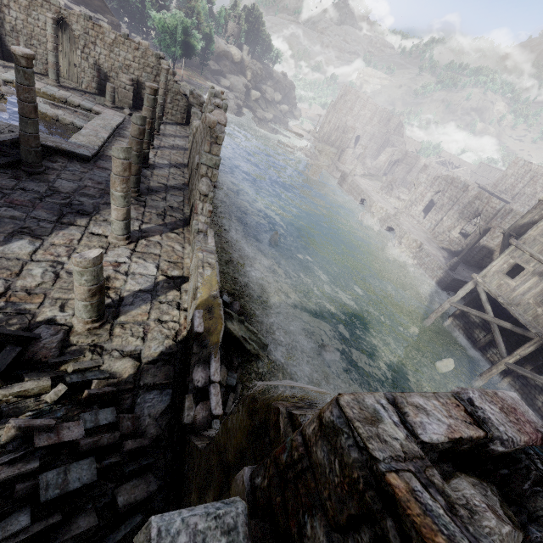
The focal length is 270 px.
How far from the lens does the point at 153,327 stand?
7457 millimetres

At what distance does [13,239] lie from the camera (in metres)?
7.95

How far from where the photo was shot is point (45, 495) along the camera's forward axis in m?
3.88

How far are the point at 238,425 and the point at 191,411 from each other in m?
3.32

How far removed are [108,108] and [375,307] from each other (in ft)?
80.9

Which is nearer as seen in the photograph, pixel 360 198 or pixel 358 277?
pixel 358 277

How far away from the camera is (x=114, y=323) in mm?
7133

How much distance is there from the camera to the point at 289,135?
6244 cm

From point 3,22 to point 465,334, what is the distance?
128 ft

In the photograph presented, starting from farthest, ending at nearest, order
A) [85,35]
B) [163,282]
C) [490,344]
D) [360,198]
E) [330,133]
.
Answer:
1. [330,133]
2. [360,198]
3. [85,35]
4. [490,344]
5. [163,282]

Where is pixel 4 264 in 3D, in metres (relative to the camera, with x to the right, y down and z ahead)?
(-7.13, -0.19, 7.26)

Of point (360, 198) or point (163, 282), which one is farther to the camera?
point (360, 198)

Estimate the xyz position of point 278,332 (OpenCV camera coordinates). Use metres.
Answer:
(0.35, 2.93, 13.13)

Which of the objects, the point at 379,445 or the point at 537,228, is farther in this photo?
the point at 537,228

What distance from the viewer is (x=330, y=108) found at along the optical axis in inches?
2879

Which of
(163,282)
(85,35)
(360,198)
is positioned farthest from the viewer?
(360,198)

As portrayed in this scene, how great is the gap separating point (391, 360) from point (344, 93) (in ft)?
224

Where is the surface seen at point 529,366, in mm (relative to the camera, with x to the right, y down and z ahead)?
(15153, 5567, 15977)

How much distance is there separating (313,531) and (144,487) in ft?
16.7

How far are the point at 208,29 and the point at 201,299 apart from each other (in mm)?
81526

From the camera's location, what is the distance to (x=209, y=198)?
10758 millimetres

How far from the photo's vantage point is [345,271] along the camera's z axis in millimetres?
22172

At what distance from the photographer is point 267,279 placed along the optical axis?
16.5 metres
